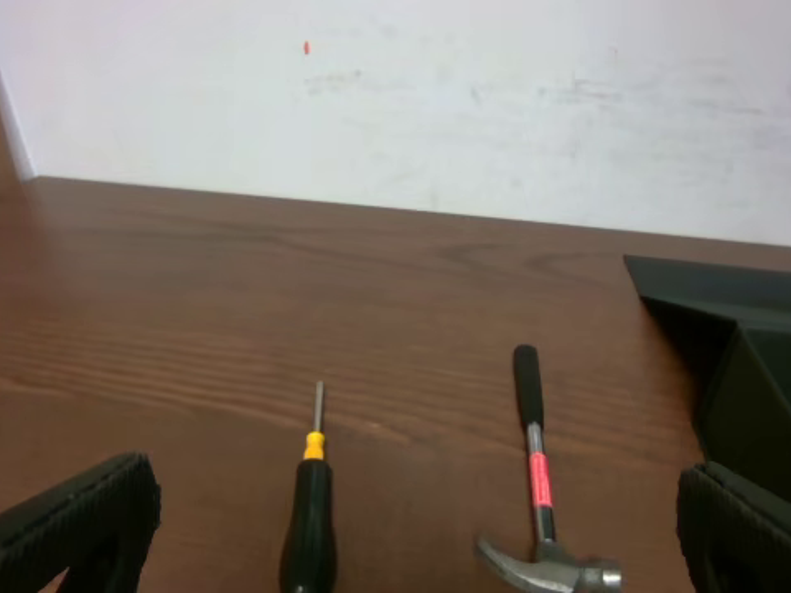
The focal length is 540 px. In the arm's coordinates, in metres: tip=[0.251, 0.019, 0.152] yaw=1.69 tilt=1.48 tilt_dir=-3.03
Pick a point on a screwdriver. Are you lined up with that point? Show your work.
Screwdriver: pixel (297, 552)
Where the gripper would land if it went straight down: below the picture
Gap right in the picture ≈ -0.048 m
Gap up in the picture ≈ 0.081 m
Picture right, in the arm's axes = (cos(yaw), sin(yaw)) = (cos(1.69), sin(1.69)) = (-0.119, 0.993)
Picture up, in the arm's axes = (-sin(yaw), cos(yaw)) = (-0.993, -0.119)
Move = gap right * picture right + gap up * picture up = -0.048 * (-0.119, 0.993) + 0.081 * (-0.993, -0.119) = (-0.075, -0.057) m
Goal = tip + move = (0.251, 0.019) + (-0.075, -0.057) = (0.176, -0.038) m
Length of the move = sqrt((-0.075)^2 + (-0.057)^2) = 0.094 m
Lined up (within 0.02 m)? 0.094 >= 0.02, so no
